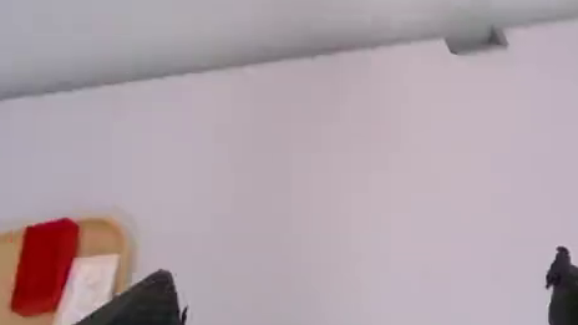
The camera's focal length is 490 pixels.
How far does the red block extend at its longest?
2.7 inches
Would the red block make it through a 0.72 inches-wide passage? Answer yes or no.
no
Let me know the depth of the red block.
13.8 inches
